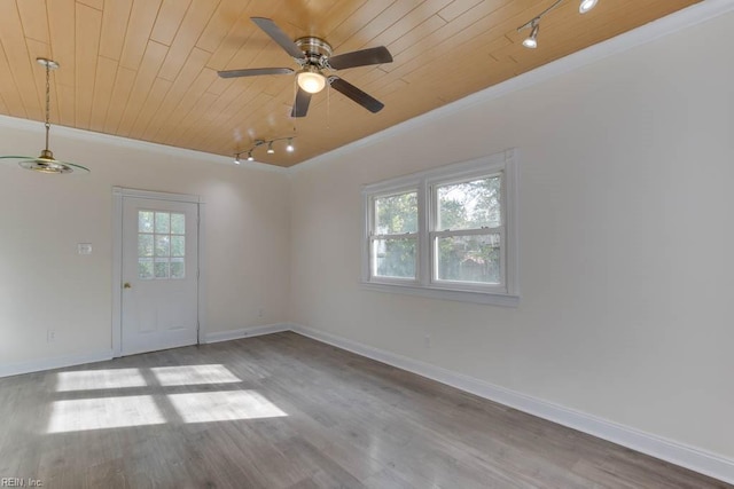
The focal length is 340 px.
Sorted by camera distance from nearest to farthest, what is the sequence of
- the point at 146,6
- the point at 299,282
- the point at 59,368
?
1. the point at 146,6
2. the point at 59,368
3. the point at 299,282

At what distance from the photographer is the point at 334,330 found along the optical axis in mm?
4902

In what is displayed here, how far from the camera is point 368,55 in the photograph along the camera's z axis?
1.98 m

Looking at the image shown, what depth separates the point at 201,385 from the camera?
346 cm

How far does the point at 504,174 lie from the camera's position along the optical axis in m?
3.02

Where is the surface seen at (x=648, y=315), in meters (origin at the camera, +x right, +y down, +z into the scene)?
(1.85, 0.47, 2.26)

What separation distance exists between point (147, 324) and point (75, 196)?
179 centimetres

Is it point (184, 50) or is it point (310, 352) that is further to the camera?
point (310, 352)

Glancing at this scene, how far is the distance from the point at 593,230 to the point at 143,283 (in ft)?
16.6

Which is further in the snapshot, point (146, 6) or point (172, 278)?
point (172, 278)

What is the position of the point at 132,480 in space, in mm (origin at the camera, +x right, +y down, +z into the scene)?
(-1384, 1394, 2029)

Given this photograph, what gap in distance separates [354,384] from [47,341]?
354 cm

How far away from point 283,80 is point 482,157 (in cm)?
186

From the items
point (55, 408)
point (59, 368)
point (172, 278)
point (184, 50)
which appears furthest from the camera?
point (172, 278)

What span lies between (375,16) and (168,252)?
13.6 feet

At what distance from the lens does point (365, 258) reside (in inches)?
174

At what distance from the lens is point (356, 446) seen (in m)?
2.39

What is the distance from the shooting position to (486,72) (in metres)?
2.81

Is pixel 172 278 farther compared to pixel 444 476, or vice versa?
pixel 172 278

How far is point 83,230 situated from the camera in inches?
162

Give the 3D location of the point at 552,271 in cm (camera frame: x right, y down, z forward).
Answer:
(146, 22, 271)

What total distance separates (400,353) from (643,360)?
2.24m

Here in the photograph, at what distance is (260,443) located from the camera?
2.42 metres
